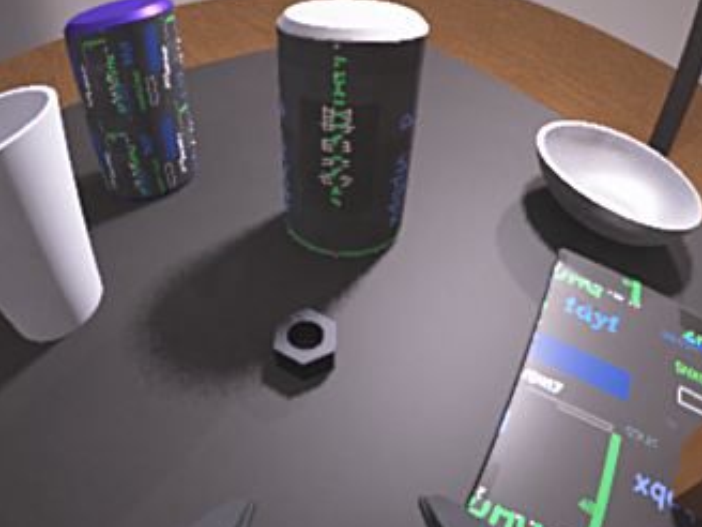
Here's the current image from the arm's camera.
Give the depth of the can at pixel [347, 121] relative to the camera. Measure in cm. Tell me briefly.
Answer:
About 19.6 cm from the camera.
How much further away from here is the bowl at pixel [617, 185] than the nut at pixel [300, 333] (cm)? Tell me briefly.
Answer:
Roughly 11.4 cm farther from the camera.
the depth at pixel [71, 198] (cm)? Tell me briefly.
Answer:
Approximately 18.6 cm.
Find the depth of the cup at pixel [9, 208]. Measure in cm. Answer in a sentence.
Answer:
I'd say 15.0 cm.
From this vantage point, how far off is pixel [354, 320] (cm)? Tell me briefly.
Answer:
Estimated at 22.3 cm.
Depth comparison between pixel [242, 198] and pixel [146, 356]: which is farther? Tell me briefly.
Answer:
Farther: pixel [242, 198]
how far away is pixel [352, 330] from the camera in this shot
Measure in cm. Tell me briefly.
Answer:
Estimated at 21.9 cm.
